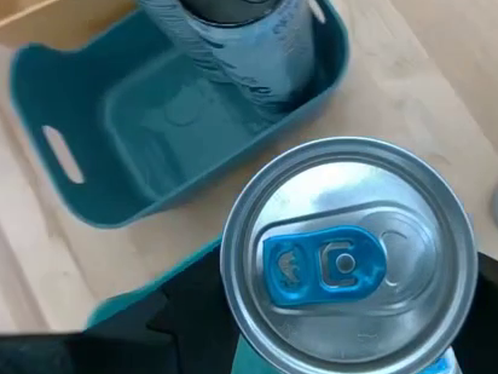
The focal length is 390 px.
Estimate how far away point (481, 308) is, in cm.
7.6
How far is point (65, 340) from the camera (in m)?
0.03
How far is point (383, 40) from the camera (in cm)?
31.2
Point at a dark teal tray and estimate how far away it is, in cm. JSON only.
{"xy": [158, 128], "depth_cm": 32.0}
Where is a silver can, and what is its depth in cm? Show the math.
Pixel: (349, 252)
Endpoints: (221, 265), (476, 265)
Size in the image = 476 - 221 = 255 px
Physical size ≈ 5.2 cm
Distance from the camera = focal length * physical size / size in the image = 390 * 5.2 / 255 = 8.0 cm
